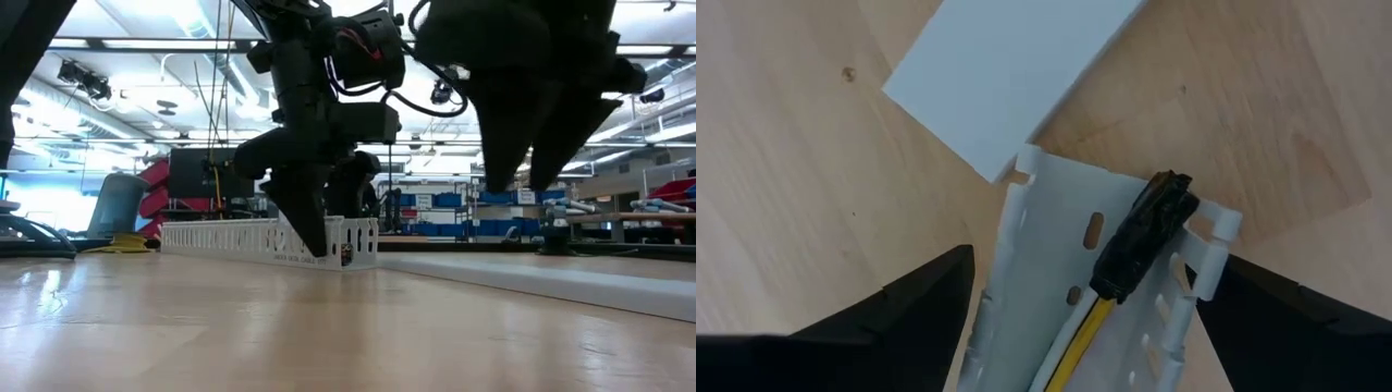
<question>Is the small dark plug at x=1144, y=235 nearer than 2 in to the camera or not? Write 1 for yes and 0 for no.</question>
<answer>0</answer>
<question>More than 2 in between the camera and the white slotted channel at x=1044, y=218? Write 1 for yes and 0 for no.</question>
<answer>1</answer>
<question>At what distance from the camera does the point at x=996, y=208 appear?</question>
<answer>5.0 in</answer>
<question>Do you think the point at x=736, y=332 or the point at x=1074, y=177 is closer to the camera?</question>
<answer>the point at x=1074, y=177</answer>
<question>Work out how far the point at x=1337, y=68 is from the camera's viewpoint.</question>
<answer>4.3 in</answer>
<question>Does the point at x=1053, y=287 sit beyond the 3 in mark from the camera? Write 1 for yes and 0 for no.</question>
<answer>1</answer>
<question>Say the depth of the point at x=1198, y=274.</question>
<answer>3.8 in</answer>
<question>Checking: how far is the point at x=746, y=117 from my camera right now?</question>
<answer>5.2 in</answer>
